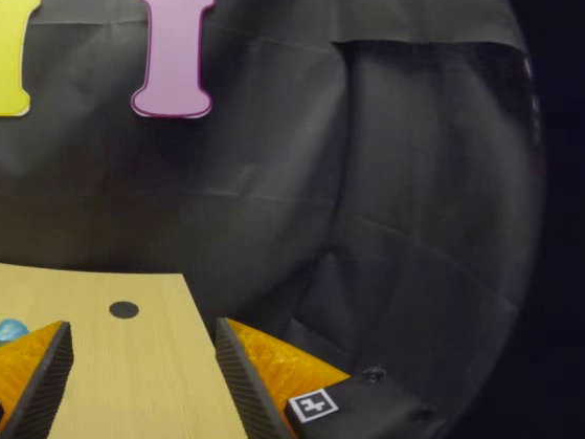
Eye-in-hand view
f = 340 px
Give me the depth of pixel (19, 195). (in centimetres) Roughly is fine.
~49 centimetres
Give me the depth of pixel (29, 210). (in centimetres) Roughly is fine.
~52 centimetres
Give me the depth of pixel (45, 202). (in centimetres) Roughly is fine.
~53 centimetres
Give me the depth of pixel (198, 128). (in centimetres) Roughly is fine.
~64 centimetres
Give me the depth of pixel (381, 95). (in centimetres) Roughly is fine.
~86 centimetres
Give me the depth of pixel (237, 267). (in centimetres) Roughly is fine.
~86 centimetres
